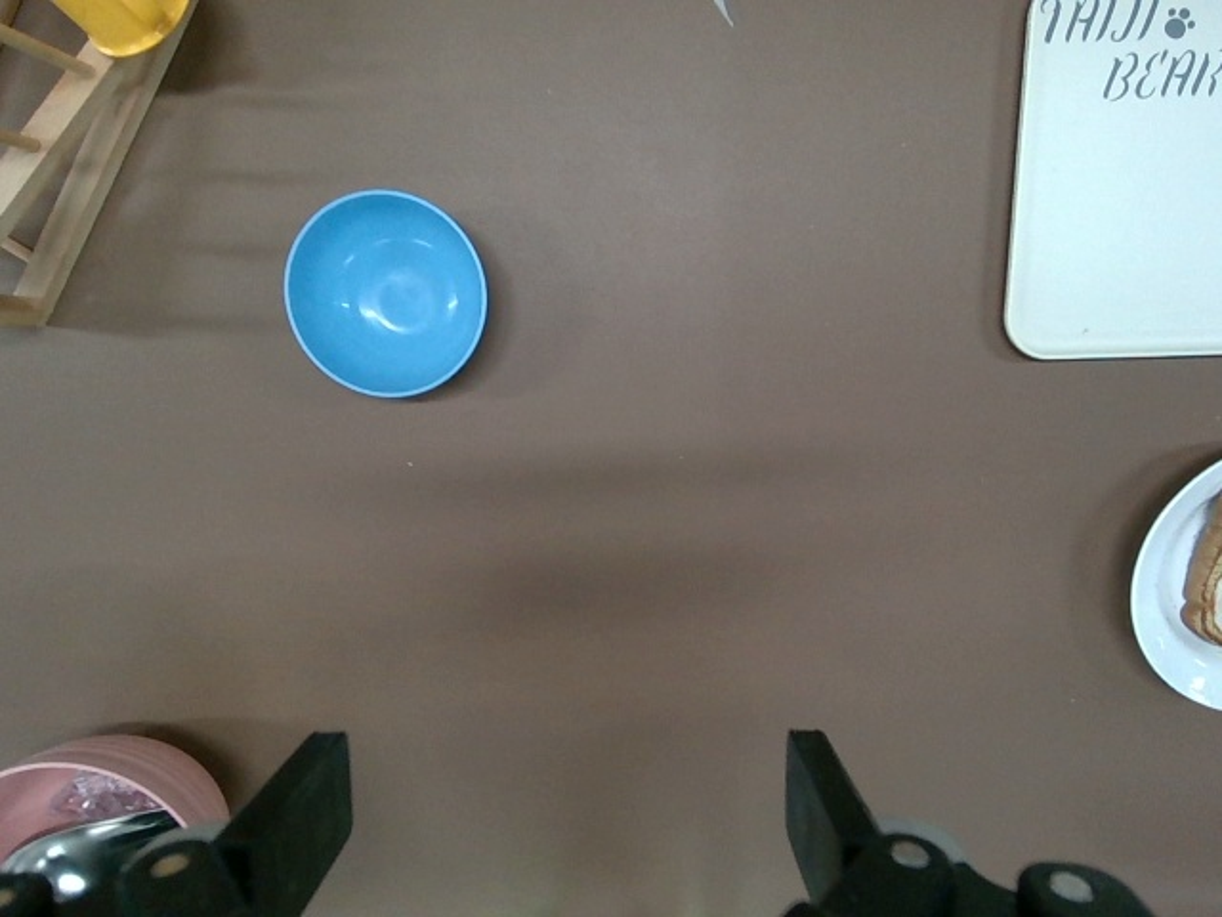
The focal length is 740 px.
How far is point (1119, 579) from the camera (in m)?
0.585
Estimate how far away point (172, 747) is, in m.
0.579
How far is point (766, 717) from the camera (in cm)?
60.6
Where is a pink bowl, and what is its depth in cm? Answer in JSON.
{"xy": [163, 772], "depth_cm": 53.9}
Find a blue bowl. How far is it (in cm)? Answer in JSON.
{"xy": [384, 276], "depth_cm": 51.8}
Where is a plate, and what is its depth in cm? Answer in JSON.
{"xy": [1180, 658], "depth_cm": 58.3}
